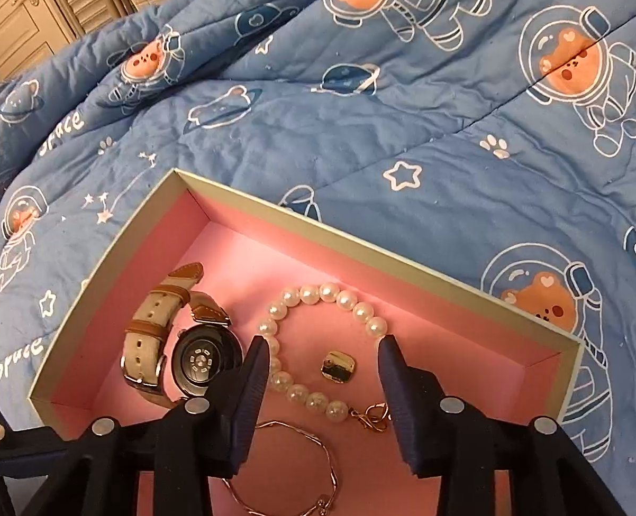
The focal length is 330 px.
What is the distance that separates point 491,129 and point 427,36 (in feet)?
0.249

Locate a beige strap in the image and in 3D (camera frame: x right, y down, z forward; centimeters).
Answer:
(149, 346), at (-5.8, 3.1, 9.9)

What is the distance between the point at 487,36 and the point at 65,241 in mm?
336

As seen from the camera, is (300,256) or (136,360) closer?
(136,360)

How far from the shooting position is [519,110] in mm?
168

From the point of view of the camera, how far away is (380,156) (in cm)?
19.2

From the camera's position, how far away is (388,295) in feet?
0.466

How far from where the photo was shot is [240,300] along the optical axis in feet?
0.539

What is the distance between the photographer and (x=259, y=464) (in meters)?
0.126

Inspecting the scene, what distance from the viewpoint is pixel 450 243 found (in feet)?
0.520

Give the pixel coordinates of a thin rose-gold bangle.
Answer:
(291, 473)

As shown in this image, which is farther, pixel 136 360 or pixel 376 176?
pixel 376 176

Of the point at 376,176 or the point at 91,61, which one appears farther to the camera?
the point at 91,61

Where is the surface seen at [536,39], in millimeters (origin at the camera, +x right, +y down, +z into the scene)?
(135, -137, 133)

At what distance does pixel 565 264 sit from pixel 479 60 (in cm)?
14.0

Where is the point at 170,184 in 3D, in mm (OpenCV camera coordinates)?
(-76, -38, 153)

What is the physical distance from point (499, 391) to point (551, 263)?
7.5 cm

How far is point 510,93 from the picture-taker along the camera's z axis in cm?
16.6

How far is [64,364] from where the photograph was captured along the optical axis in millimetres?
123

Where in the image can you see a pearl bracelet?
(323, 296)
